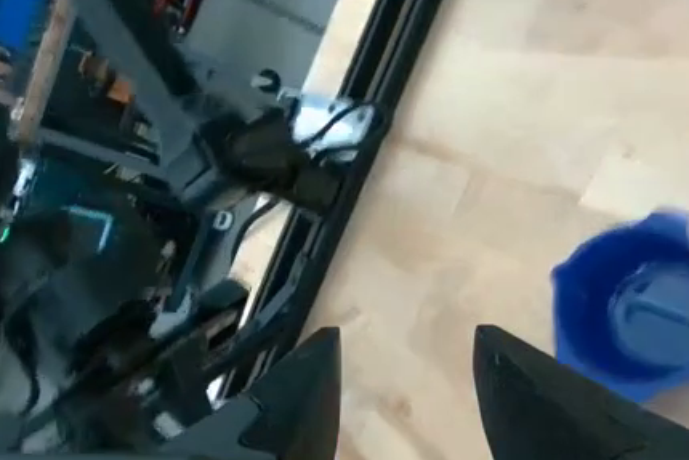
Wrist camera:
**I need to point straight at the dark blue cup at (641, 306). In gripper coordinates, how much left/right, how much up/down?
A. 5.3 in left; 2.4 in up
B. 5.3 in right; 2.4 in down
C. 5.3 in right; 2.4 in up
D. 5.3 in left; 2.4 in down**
B.

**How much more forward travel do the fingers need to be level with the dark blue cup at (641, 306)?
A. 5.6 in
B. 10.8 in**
A.

